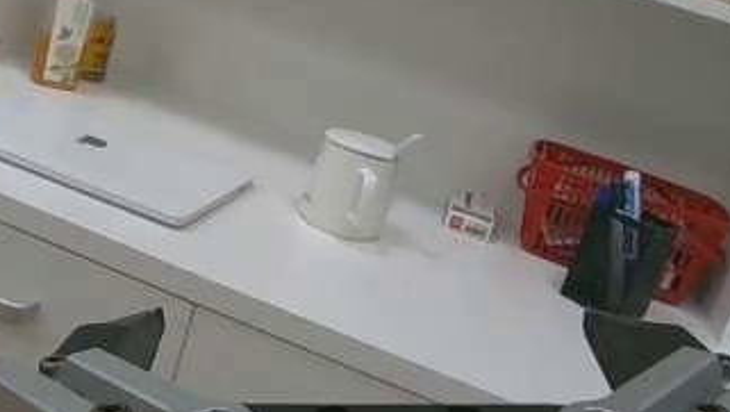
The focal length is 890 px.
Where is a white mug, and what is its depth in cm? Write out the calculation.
Pixel: (349, 185)
Endpoints: (332, 235), (371, 138)
Apparent span = sqrt((371 - 332)**2 + (235 - 138)**2) = 105 px
True span ~ 10.6 cm
Distance = focal length * true span / apparent span = 890 * 10.6 / 105 = 89.8 cm
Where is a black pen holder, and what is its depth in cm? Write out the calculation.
Pixel: (619, 253)
Endpoints: (580, 246), (660, 277)
Apparent span = sqrt((660 - 580)**2 + (277 - 246)**2) = 86 px
True span ~ 8.7 cm
Distance = focal length * true span / apparent span = 890 * 8.7 / 86 = 90.0 cm
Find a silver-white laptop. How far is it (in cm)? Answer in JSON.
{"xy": [85, 158], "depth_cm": 86.3}
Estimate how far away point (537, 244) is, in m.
1.05
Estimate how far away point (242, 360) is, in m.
0.72
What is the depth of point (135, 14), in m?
1.31
